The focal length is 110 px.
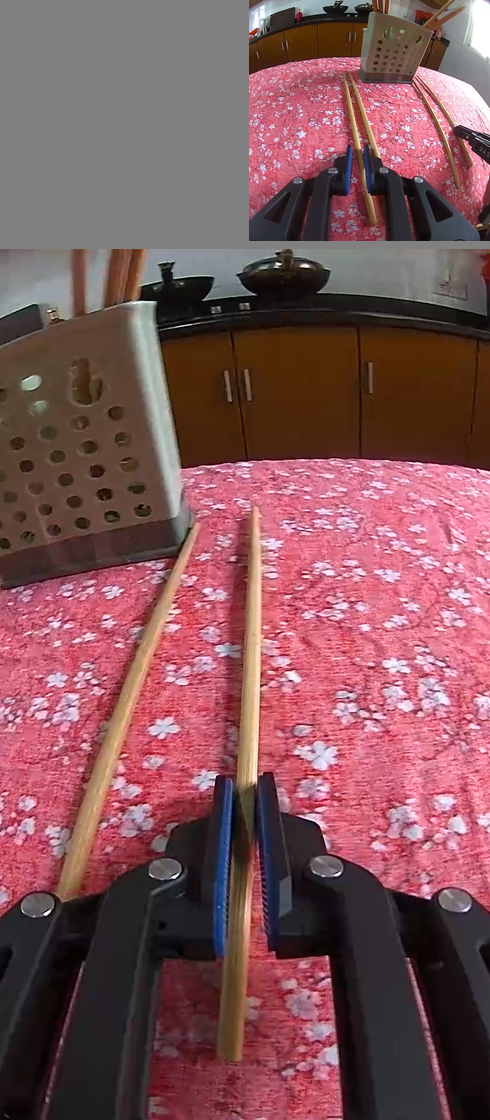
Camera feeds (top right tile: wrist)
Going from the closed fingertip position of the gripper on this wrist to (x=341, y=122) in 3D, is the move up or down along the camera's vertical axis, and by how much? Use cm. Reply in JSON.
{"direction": "up", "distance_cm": 3.3}

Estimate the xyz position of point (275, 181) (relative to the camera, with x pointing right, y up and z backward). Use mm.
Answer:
(-105, -71, -82)

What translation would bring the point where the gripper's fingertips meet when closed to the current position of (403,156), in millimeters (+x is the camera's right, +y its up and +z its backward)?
(58, -10, -7)

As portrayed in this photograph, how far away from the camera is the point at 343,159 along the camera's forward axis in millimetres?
93

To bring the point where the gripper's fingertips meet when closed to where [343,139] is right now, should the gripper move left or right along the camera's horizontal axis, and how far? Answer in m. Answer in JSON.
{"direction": "left", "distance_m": 0.019}

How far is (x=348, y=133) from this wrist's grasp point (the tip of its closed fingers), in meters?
0.027

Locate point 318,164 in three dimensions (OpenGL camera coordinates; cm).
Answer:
(-5.6, -5.0, -11.1)

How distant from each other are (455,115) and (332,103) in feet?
0.904

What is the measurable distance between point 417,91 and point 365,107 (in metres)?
0.145

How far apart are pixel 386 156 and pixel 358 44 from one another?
4.381 feet

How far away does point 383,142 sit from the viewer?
14.6 cm

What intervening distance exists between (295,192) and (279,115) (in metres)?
0.143

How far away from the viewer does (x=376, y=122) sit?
0.537 feet

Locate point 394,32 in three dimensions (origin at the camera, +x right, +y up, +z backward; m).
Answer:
(0.048, 0.149, -0.149)

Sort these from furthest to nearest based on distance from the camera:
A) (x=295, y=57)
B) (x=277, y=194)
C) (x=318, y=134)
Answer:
1. (x=295, y=57)
2. (x=318, y=134)
3. (x=277, y=194)

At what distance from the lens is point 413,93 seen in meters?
0.234

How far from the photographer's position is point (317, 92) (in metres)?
0.186

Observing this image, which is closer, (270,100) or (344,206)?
(344,206)

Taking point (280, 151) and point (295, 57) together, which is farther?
point (295, 57)

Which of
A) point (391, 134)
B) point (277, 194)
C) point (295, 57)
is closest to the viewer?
point (277, 194)

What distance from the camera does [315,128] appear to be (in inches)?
5.50

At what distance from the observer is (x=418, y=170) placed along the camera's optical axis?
126mm

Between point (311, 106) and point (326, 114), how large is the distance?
0.033 metres

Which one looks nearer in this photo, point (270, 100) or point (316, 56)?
point (270, 100)

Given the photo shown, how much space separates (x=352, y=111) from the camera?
6.48 inches

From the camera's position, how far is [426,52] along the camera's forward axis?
134.1cm

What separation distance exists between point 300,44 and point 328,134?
1299mm
